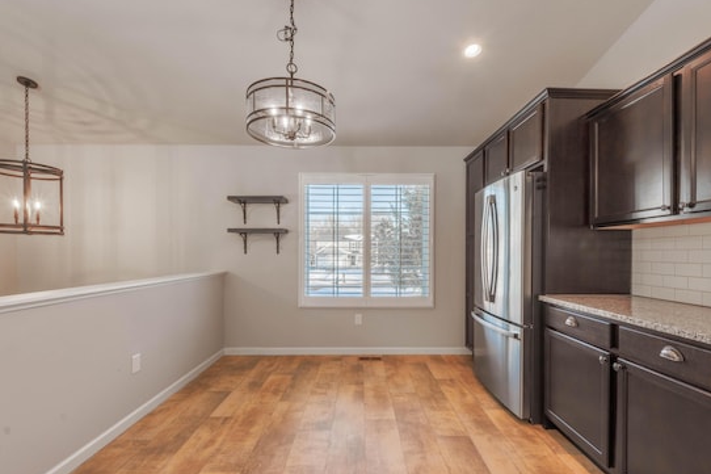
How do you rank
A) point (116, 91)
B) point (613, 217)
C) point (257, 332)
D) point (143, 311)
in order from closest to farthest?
point (613, 217)
point (143, 311)
point (116, 91)
point (257, 332)

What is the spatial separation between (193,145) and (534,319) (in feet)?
13.1

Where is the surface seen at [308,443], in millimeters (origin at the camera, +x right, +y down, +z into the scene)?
(-294, 1326, 2202)

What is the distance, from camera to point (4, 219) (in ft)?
13.3

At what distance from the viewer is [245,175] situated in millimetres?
4207

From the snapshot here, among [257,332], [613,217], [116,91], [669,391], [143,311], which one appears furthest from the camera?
[257,332]

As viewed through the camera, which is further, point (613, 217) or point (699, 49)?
point (613, 217)

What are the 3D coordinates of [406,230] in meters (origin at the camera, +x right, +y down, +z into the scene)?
(0.60, -0.07, 4.07)

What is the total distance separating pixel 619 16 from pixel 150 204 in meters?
4.77

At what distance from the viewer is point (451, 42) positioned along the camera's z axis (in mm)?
2695

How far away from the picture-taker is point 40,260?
166 inches

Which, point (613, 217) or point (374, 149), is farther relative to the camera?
point (374, 149)

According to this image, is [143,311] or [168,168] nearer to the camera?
[143,311]

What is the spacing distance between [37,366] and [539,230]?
3.03 metres

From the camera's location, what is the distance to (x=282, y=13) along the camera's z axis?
248cm

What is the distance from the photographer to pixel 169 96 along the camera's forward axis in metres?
3.37

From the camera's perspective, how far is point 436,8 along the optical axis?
2435 millimetres

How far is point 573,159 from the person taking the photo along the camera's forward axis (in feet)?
7.75

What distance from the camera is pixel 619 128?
2.11m

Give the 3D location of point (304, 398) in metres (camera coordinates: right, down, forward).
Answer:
(-0.42, 1.35, 2.88)

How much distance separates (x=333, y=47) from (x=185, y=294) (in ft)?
8.20

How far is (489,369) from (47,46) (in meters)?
4.27

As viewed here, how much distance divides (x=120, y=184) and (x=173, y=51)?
6.87ft
